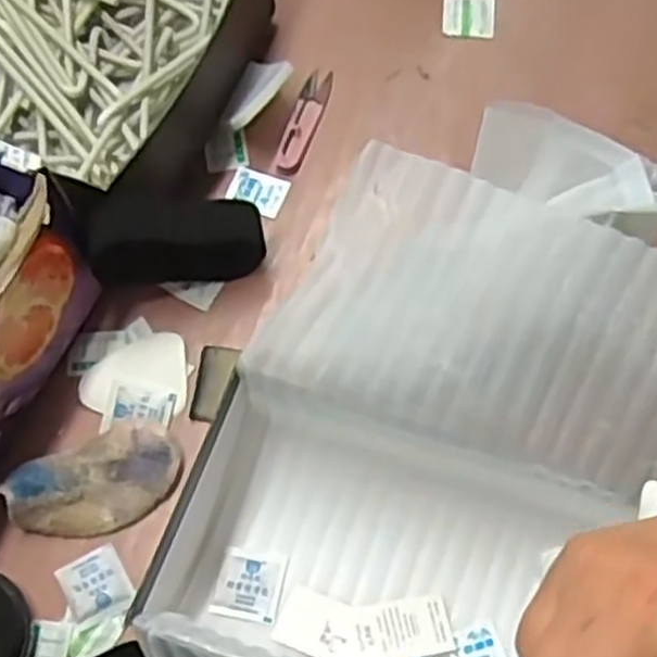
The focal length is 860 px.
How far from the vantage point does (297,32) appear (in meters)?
0.769

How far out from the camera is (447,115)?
0.751 meters

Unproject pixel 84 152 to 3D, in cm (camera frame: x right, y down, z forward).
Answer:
(-18.7, -13.1, 69.1)

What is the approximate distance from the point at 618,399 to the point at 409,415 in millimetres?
126

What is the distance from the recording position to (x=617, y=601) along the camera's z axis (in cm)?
23.2

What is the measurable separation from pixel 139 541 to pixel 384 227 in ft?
0.916

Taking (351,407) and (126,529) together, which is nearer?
(351,407)

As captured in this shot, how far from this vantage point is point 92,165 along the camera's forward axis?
68.7 centimetres

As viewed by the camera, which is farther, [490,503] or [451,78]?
[451,78]

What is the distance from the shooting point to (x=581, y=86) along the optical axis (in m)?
0.754

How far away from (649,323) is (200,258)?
12.53 inches

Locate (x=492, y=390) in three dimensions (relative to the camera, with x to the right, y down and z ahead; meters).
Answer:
(0.097, 0.038, 0.507)

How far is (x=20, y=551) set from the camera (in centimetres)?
60.6

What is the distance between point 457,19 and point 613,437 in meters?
0.430

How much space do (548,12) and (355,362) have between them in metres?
0.417

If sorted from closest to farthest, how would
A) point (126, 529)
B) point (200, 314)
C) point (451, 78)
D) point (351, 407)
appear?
point (351, 407) < point (126, 529) < point (200, 314) < point (451, 78)

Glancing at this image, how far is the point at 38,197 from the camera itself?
556 mm

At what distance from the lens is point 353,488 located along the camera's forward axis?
1.982 feet

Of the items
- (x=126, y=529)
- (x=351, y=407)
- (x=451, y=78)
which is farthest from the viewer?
(x=451, y=78)

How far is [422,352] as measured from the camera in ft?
1.735

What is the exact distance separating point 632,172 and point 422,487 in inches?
9.68

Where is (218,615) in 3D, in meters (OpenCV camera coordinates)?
(-0.075, 0.195, 0.565)
